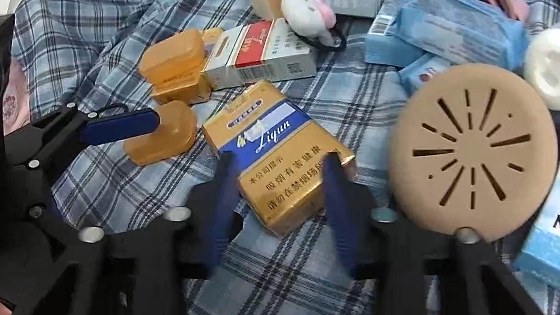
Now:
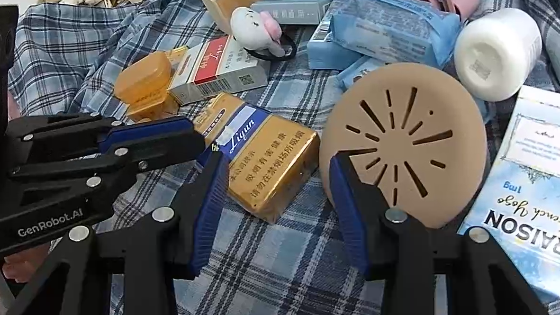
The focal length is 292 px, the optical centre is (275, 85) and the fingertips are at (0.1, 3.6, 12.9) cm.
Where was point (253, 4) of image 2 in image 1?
out of view
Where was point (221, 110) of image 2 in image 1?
[257, 100]
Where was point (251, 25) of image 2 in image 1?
[306, 10]
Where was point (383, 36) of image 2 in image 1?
[455, 34]
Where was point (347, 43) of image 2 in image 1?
[414, 38]
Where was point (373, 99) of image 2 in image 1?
[451, 97]
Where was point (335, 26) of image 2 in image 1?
[402, 19]
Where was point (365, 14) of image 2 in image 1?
[437, 11]
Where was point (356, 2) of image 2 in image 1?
out of view
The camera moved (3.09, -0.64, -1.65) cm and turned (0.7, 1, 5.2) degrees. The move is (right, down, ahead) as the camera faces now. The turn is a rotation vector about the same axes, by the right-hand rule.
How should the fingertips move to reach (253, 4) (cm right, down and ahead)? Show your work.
Match in image 1: out of view, so can't triangulate
Depth by eye ≈ 24.4 cm
Right of the camera = (x - centre x) * depth / focal length = (253 - 275) * 24.4 / 292 = -1.8 cm
Down from the camera = (y - centre y) * depth / focal length = (4 - 85) * 24.4 / 292 = -6.8 cm
Offset = (right, down, depth) - fingertips = (-1.8, -6.8, 24.4) - (0.1, 3.6, 12.9) = (-1.9, -10.4, 11.5) cm
If I closed now, would that point be between the fingertips? no
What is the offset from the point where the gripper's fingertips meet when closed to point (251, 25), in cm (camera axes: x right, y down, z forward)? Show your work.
Match in image 1: (306, 10)
Lens distortion: small
Corrected for the turn = (306, 10) rotated by (-0.7, -1, -5.2) degrees = (294, 12)
Shift in x = 294 - 251 = 43 px
Pixels from centre = 294 - 275 = 19 px
Depth = (focal length * move right - pixels from centre * move ahead) / shift = (292 * 3.09 - 19 * (-1.65)) / 43 = (902.28 - (-31.35)) / 43 = 933.63 / 43 = 21.7 cm
Right of the camera = (x - centre x) * depth / focal length = (251 - 275) * 21.7 / 292 = -1.8 cm
Down from the camera = (y - centre y) * depth / focal length = (25 - 85) * 21.7 / 292 = -4.5 cm
Offset = (right, down, depth) - fingertips = (-1.8, -4.5, 21.7) - (0.1, 3.6, 12.9) = (-1.9, -8.1, 8.8) cm
If I closed now, would that point be between the fingertips? no
